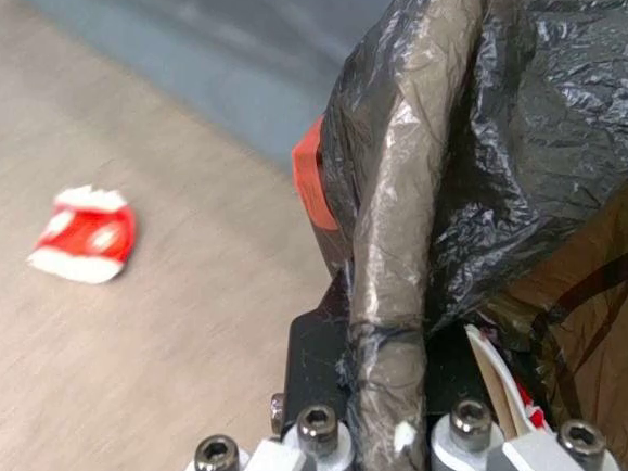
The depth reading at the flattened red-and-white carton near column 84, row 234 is 76.8 cm.
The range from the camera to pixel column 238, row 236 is 74.9 cm.
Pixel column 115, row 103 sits 96.1 cm from the camera.
